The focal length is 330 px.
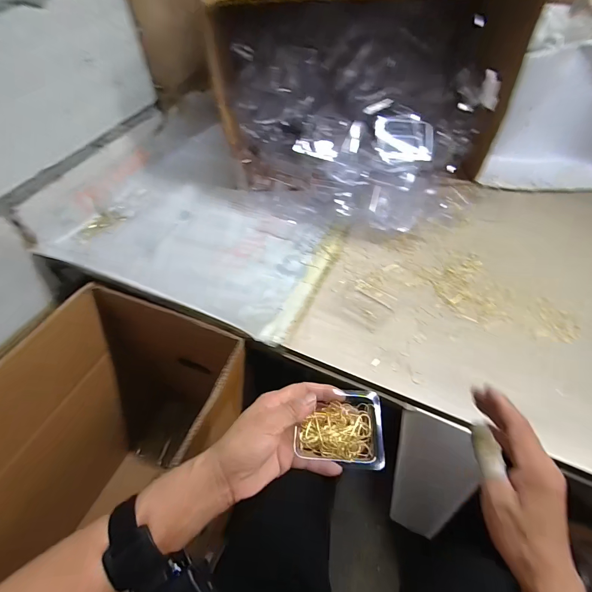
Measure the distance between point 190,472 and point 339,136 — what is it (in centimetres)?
60.0

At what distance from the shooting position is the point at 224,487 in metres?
0.279

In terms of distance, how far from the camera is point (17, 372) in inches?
20.20

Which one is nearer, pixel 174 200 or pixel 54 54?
pixel 54 54

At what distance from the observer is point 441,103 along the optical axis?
0.646 metres

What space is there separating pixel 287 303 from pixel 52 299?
1.587 feet

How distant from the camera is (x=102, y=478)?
0.704m

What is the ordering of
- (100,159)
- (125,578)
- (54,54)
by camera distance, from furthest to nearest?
(100,159)
(54,54)
(125,578)

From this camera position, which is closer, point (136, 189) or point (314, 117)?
point (314, 117)

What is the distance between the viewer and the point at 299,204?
0.665m

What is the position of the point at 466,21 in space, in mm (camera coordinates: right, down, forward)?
(367, -590, 701)

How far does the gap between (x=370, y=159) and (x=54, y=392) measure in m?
0.712

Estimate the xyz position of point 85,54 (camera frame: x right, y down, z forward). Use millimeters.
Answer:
(-362, -416, 561)

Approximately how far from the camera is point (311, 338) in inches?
19.27

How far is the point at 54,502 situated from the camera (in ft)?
1.989

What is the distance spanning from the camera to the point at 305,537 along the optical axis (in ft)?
1.809

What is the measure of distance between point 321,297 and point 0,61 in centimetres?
57.2

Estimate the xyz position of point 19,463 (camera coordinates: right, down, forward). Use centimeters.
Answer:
(-46.7, 28.3, 55.0)

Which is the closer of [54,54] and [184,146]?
[54,54]

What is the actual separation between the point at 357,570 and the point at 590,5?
156.6 centimetres

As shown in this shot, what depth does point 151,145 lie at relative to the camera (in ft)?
2.460

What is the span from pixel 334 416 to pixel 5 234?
1.959 feet

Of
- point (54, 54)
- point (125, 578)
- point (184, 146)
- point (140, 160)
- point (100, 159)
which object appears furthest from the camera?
point (184, 146)
